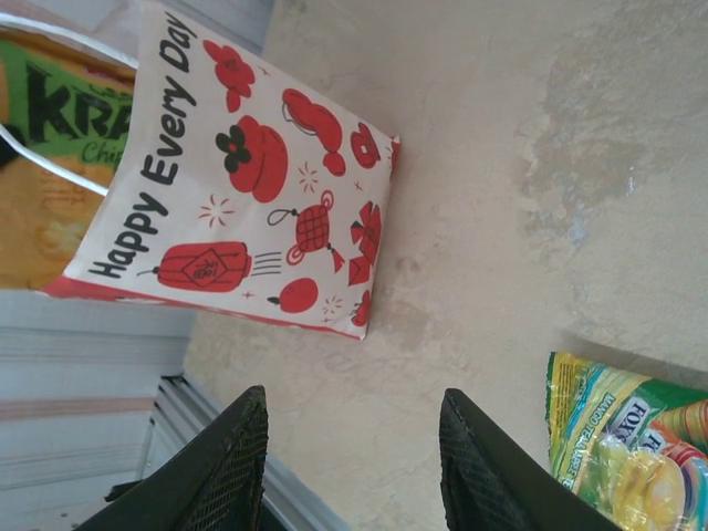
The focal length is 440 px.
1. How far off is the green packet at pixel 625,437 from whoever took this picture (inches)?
Roughly 9.5 inches.
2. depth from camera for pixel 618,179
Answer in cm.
Roughly 29.1 centimetres.
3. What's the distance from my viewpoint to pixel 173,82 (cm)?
Roughly 24.9 centimetres.
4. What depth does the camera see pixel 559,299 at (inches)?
Roughly 12.0 inches.
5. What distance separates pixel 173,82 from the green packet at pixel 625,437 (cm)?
Roughly 32.5 centimetres.
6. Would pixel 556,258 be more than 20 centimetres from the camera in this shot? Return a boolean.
True
